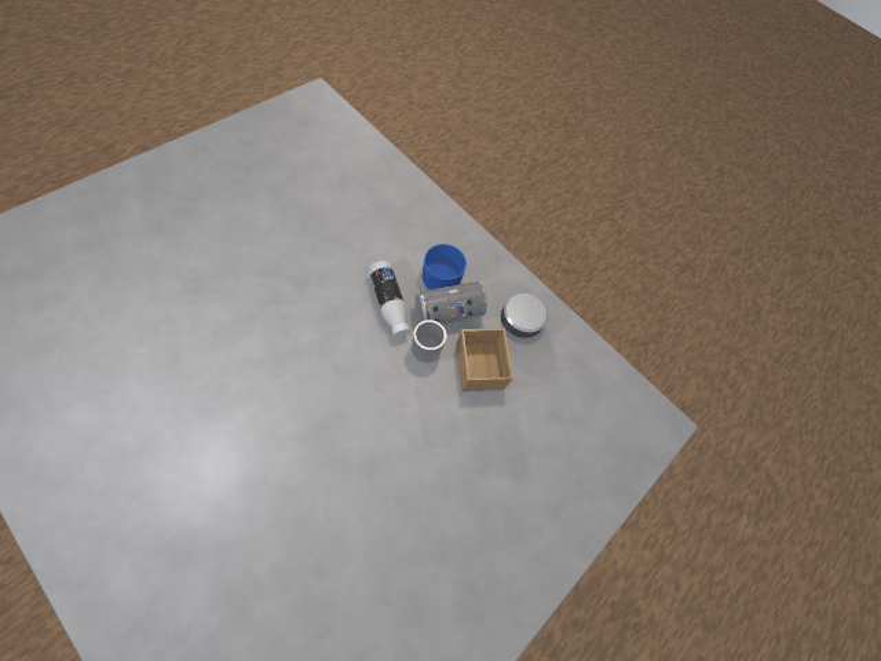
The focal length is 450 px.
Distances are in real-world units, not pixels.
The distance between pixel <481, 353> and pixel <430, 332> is 0.10 m.
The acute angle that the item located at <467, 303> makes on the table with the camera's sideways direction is 17°.
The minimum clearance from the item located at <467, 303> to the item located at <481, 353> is 0.03 m.
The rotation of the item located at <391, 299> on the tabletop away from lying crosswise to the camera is 71°.
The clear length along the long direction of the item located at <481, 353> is 0.09 m.
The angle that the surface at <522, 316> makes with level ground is 0°.
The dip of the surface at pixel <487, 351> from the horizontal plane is 0°.
